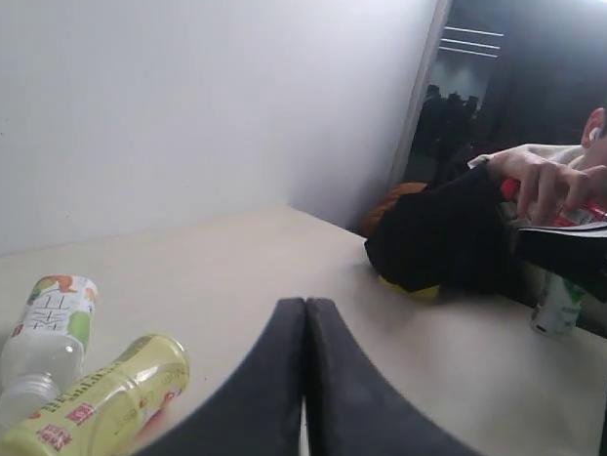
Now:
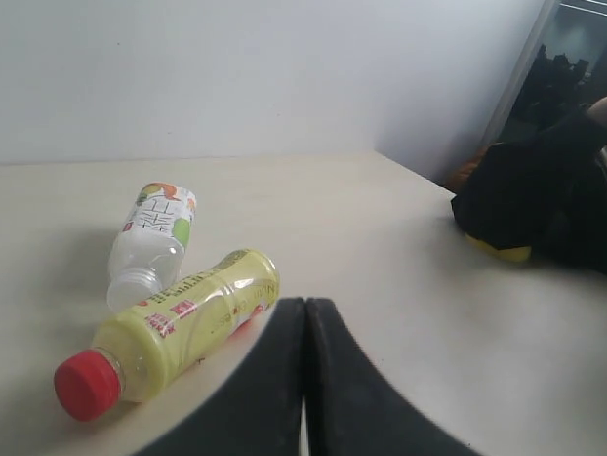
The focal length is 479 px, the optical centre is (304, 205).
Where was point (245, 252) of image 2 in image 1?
[150, 337]
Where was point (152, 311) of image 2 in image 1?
[45, 423]
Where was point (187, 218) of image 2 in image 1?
[86, 309]
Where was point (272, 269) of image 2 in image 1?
[181, 352]
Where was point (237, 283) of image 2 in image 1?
[142, 374]
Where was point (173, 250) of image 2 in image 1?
[69, 348]
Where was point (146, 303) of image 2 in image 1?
[39, 414]
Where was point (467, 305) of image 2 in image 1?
[386, 350]
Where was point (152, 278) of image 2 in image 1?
[47, 384]
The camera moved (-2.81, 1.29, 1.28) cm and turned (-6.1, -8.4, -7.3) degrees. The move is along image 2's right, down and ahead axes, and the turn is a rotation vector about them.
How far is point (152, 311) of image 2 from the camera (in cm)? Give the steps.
Match in image 1: (45, 423)
Lens distortion: small
Corrected for the turn = (45, 423) rotated by (6.1, 8.4, 7.3) degrees = (118, 326)
Shift in x = 118 - 152 = -34 px
Pixels from centre = 118 - 304 = -186 px
Depth = (focal length * move right - pixels from centre * move ahead) / shift = (479 * (-2.81) - (-186) * 1.28) / (-34) = (-1345.99 - (-238.08)) / (-34) = -1107.91 / (-34) = 32.6 cm
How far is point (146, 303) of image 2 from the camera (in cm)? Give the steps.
Match in image 1: (39, 414)
Lens distortion: small
Corrected for the turn = (39, 414) rotated by (6.1, 8.4, 7.3) degrees = (113, 317)
Shift in x = 113 - 146 = -33 px
Pixels from centre = 113 - 304 = -191 px
Depth = (focal length * move right - pixels from centre * move ahead) / shift = (479 * (-2.81) - (-191) * 1.28) / (-33) = (-1345.99 - (-244.48)) / (-33) = -1101.51 / (-33) = 33.4 cm
